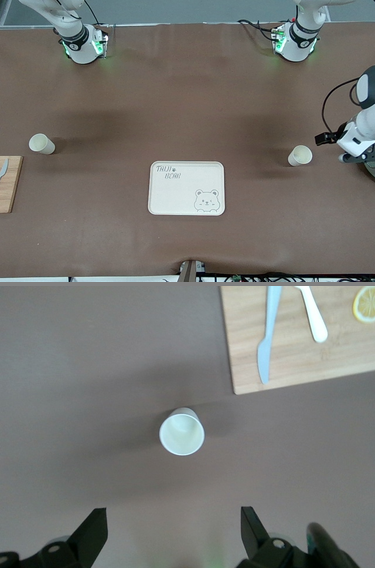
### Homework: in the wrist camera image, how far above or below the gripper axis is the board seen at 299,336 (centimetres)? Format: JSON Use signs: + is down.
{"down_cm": -19.2}

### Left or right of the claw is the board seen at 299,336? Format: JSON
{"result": "right"}

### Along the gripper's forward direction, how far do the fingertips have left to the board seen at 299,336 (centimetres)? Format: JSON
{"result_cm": 25.6}

